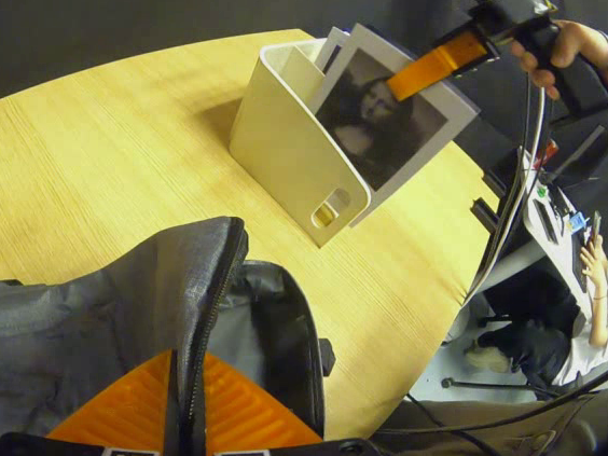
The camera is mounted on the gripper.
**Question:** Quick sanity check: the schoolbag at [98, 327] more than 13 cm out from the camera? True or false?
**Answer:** true

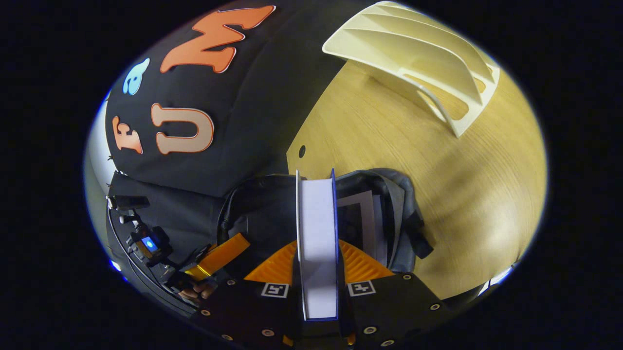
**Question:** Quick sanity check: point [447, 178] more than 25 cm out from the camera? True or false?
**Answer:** false

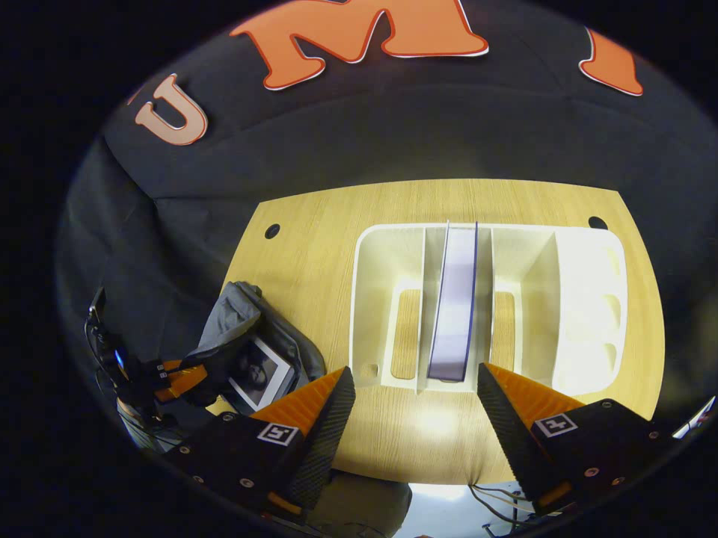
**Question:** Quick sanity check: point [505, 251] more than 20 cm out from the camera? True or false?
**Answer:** true

